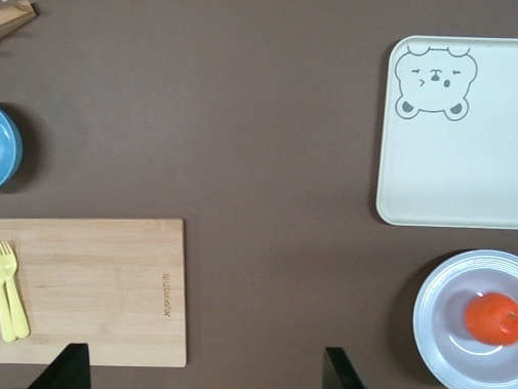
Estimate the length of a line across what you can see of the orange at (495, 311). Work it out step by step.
True span ≈ 7.6 cm
Endpoints: (495, 293), (495, 345)
Span in pixels = 345 − 293 = 52 px
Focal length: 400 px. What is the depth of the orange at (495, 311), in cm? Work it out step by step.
Distance from the camera = focal length × true span / span in pixels = 400 × 7.6 / 52 = 58.5 cm
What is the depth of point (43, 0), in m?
0.561
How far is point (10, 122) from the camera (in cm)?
55.2
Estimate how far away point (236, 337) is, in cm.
63.5
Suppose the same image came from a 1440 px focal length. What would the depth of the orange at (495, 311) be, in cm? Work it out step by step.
Distance from the camera = focal length × true span / span in pixels = 1440 × 7.6 / 52 = 210.5 cm
